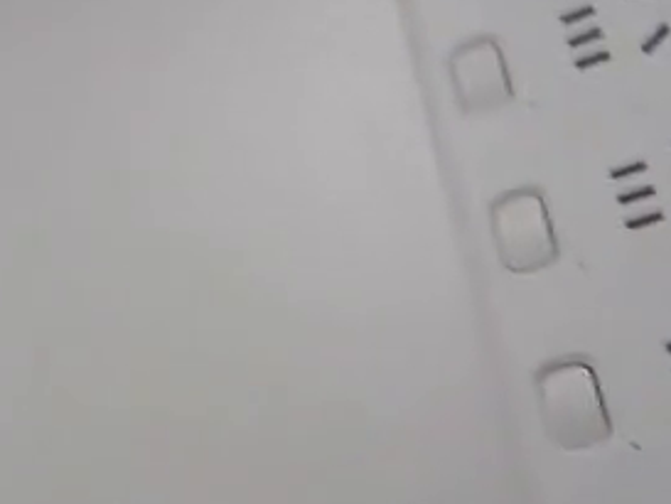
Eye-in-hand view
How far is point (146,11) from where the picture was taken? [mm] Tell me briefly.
From the viewpoint of this photo, point (146,11) is 398 mm away.
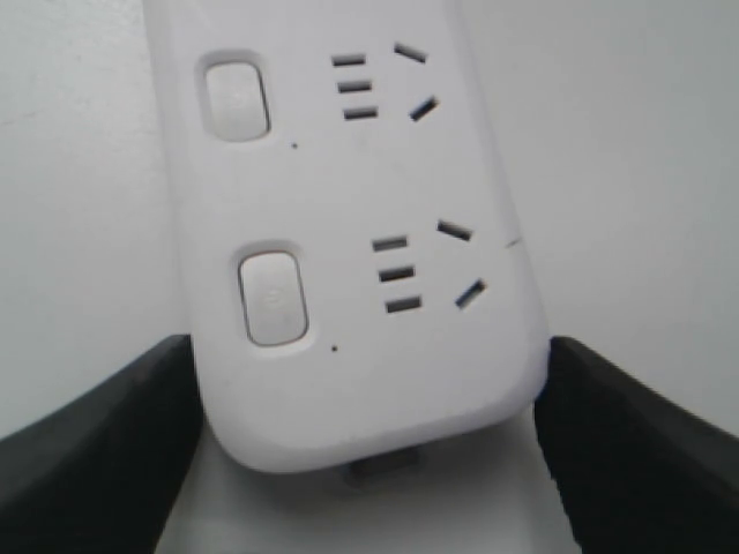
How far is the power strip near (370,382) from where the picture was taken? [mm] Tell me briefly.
From the viewpoint of this photo, the power strip near (370,382) is 95 mm away.
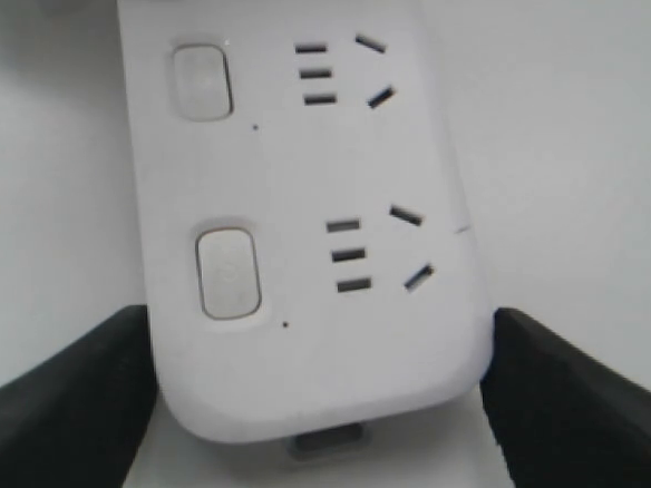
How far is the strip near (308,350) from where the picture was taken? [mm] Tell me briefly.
From the viewpoint of this photo, the strip near (308,350) is 98 mm away.
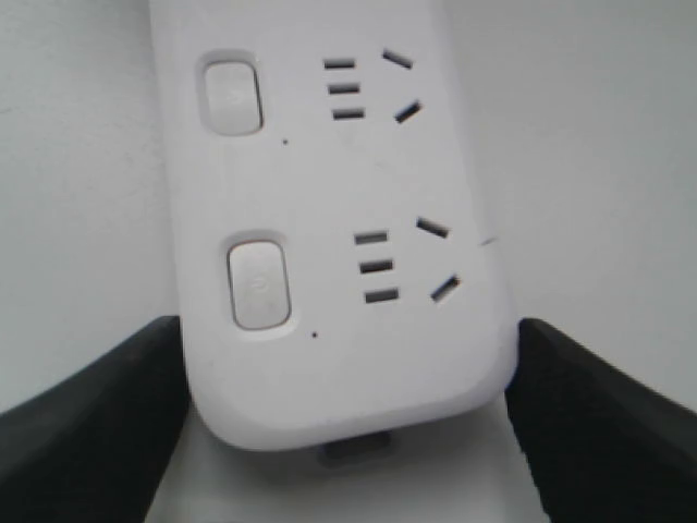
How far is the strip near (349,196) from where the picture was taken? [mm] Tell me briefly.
From the viewpoint of this photo, the strip near (349,196) is 105 mm away.
